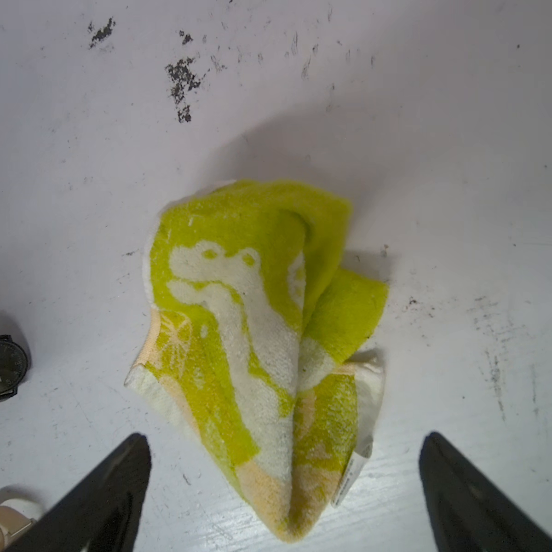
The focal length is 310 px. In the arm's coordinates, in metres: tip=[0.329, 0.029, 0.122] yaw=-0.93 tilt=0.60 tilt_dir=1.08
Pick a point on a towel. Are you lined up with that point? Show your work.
Towel: at (261, 317)
Where the gripper would land if it went straight down: (328, 377)
Gap right in the image ≈ -0.024 m
Gap up in the image ≈ 0.034 m
Image right, in the arm's axes = (cos(yaw), sin(yaw)) = (cos(-0.93), sin(-0.93)) = (0.598, -0.802)
Image up, in the arm's axes = (-sin(yaw), cos(yaw)) = (0.802, 0.598)
Move = gap right × image right + gap up × image up = -0.024 × (0.598, -0.802) + 0.034 × (0.802, 0.598) = (0.013, 0.040) m
Goal = tip + move = (0.329, 0.029) + (0.013, 0.040) = (0.342, 0.069) m
Distance to move = √(0.013² + 0.040²) = 0.042 m
Lined up (within 0.02 m)? 0.042 ≥ 0.02, so no
